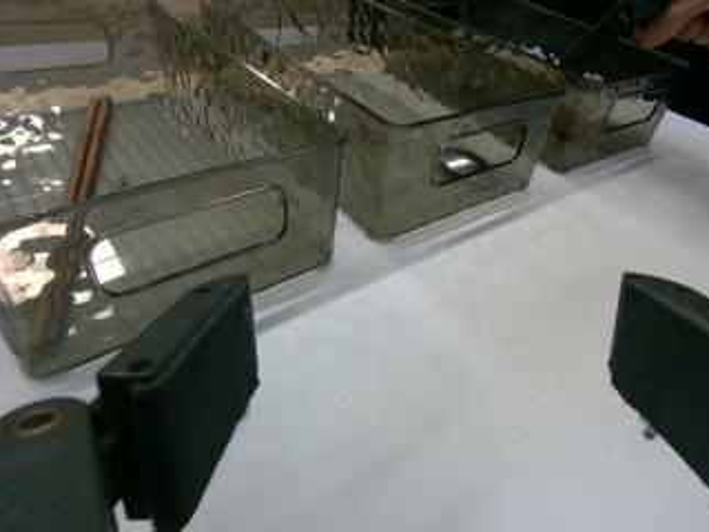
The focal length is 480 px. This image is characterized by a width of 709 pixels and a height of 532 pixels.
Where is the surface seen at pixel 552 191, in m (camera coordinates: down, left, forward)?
(-0.058, -0.155, 0.363)

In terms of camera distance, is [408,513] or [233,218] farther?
[233,218]

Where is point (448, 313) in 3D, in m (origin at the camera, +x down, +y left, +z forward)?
(0.025, -0.051, 0.254)

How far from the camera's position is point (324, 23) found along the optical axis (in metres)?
0.472

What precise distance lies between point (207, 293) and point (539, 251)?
25.6cm

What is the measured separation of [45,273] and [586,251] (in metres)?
0.292

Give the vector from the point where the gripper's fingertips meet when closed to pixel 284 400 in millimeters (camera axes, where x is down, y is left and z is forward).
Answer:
(49, 49, 95)

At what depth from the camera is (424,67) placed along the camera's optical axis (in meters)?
0.420

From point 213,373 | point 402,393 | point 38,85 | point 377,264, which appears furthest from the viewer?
point 38,85

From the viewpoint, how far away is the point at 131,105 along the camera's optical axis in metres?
0.402

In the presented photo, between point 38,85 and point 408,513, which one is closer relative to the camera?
point 408,513

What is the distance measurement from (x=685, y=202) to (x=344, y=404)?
0.337m

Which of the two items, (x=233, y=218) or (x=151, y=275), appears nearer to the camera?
(x=151, y=275)

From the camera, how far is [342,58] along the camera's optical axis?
1.653 ft

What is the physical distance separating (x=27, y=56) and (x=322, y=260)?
0.895 feet

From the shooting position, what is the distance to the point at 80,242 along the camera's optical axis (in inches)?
7.08

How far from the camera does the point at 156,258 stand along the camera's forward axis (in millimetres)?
264

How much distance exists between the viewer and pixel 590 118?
355 millimetres

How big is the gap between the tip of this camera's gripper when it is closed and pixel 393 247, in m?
0.181

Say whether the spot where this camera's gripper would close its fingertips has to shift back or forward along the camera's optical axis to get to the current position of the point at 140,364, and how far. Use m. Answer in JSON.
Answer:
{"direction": "back", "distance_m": 0.042}

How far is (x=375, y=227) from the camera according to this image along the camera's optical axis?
0.952ft

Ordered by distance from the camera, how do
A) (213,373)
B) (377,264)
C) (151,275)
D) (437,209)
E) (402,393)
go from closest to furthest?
(213,373)
(402,393)
(151,275)
(377,264)
(437,209)

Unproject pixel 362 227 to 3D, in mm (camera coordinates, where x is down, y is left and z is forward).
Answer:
(-24, -6, 303)

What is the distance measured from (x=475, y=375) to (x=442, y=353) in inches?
0.75

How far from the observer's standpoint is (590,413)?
0.694 feet

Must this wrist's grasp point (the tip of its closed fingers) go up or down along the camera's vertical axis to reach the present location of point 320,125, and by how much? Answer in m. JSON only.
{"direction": "up", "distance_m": 0.078}

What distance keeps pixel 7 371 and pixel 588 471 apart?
242 millimetres
